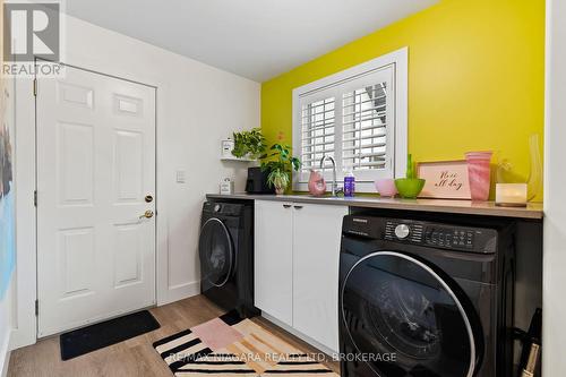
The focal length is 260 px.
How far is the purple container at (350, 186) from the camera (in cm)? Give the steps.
Endpoints: (349, 172), (349, 196)
Real size ≈ 19.8 cm
Size in the image = 196 − 172 = 24 px
Depth = focal length × real size ÷ size in the image = 260 × 19.8 ÷ 24 = 214.5 cm
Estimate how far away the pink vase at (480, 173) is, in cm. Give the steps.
Endpoints: (479, 151), (479, 201)
Real size ≈ 28.3 cm
Size in the image = 201 − 151 = 50 px
Depth = focal length × real size ÷ size in the image = 260 × 28.3 ÷ 50 = 147.2 cm
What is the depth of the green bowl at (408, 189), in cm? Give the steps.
Endpoints: (394, 182), (425, 182)
Real size ≈ 19.5 cm
Size in the image = 425 − 394 = 31 px
Depth = focal length × real size ÷ size in the image = 260 × 19.5 ÷ 31 = 163.5 cm
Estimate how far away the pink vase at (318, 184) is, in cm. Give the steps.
Endpoints: (317, 170), (317, 195)
Real size ≈ 21.5 cm
Size in the image = 195 − 170 = 25 px
Depth = focal length × real size ÷ size in the image = 260 × 21.5 ÷ 25 = 223.6 cm
